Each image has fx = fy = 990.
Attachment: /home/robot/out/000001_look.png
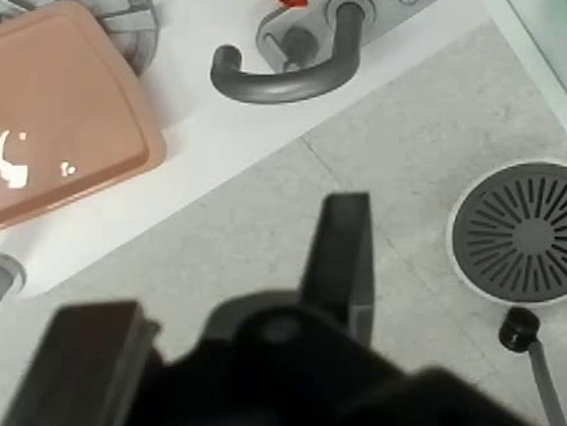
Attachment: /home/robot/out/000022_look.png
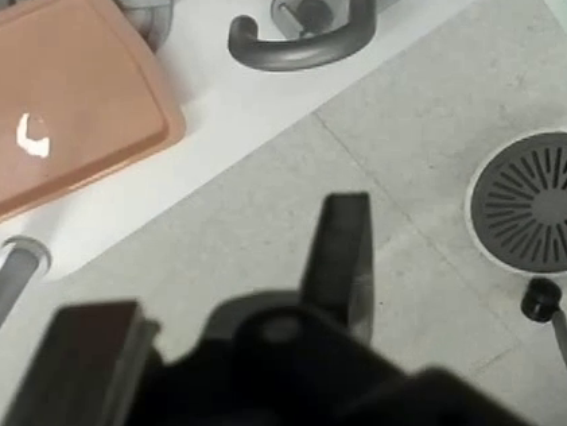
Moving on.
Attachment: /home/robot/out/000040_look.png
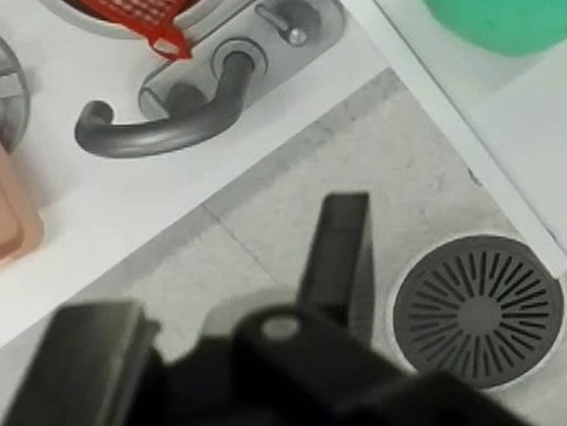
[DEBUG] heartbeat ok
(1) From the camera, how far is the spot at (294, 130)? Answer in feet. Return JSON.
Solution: {"value_ft": 2.4}
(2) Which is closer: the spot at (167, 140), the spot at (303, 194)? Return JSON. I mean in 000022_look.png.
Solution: {"value": "spot at (167, 140)"}
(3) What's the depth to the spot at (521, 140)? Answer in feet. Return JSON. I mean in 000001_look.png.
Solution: {"value_ft": 4.2}
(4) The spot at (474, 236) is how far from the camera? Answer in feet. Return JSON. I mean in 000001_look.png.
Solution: {"value_ft": 4.4}
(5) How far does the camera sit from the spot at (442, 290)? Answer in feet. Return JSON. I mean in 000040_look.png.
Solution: {"value_ft": 4.1}
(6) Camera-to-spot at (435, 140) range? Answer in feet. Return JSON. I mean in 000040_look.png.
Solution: {"value_ft": 3.9}
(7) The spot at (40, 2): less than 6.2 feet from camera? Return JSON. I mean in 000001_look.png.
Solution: {"value": true}
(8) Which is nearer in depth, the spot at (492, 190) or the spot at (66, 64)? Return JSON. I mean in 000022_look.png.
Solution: {"value": "spot at (66, 64)"}
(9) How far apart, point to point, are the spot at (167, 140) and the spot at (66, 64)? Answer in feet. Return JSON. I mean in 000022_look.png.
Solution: {"value_ft": 0.3}
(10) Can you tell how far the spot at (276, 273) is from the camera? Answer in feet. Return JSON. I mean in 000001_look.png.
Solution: {"value_ft": 4.6}
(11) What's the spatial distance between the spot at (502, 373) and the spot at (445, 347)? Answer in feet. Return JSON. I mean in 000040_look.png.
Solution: {"value_ft": 0.3}
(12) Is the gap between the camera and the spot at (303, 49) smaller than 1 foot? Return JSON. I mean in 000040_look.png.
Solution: {"value": false}
